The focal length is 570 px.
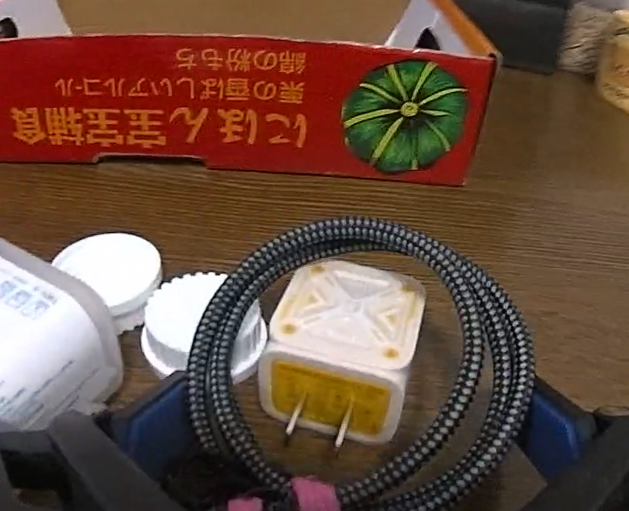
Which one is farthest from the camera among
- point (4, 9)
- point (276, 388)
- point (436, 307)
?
point (4, 9)

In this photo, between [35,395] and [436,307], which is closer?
[35,395]

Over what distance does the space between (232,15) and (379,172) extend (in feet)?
0.822

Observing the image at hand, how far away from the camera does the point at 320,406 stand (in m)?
0.155

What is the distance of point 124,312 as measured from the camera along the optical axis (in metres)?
0.181

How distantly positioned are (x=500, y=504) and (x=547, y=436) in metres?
0.043

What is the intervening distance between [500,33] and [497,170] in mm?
229

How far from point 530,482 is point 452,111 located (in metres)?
0.176

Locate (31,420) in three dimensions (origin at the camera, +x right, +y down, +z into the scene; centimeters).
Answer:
(-6.7, 3.9, 11.9)

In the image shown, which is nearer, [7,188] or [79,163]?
[7,188]

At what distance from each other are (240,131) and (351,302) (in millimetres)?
143

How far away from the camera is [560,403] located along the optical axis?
10.6cm

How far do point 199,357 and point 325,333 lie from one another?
35 mm

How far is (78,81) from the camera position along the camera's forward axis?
249mm

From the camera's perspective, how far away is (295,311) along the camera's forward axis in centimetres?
15.3

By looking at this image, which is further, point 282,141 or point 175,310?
point 282,141

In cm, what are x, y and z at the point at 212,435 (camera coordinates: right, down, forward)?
(-2.3, 3.9, 12.0)

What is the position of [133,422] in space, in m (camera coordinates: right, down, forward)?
(-0.036, 0.032, 0.105)

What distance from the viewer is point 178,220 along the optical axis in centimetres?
24.7

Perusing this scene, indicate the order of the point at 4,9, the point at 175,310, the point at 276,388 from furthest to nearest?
1. the point at 4,9
2. the point at 175,310
3. the point at 276,388

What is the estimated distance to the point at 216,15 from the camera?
1.461ft

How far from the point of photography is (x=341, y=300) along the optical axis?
0.504ft

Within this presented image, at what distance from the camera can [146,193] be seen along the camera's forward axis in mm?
263
